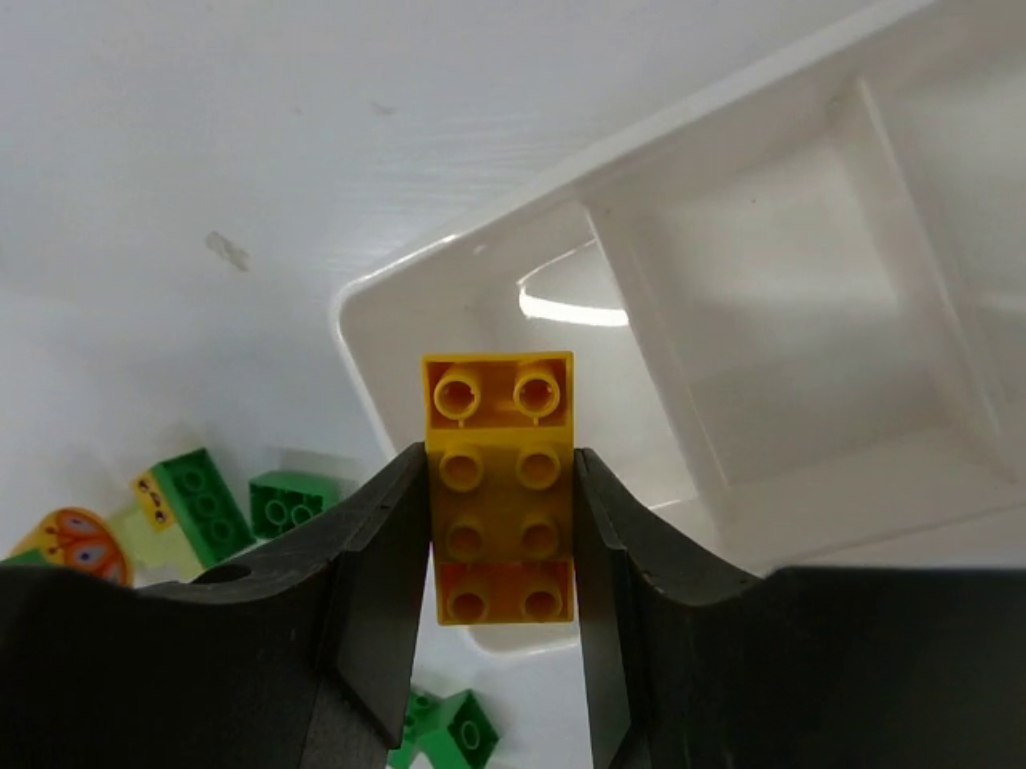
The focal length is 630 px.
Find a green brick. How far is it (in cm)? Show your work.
Pixel: (286, 497)
Opposite edges: (252, 514), (325, 477)
Span in pixels = sqrt((325 - 252)^2 + (514 - 477)^2) = 82 px
Real span: about 4.4 cm
Depth = focal length * real span / span in pixels = 630 * 4.4 / 82 = 33.8 cm
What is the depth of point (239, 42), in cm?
31.0
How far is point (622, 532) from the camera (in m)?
0.09
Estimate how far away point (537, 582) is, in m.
0.14
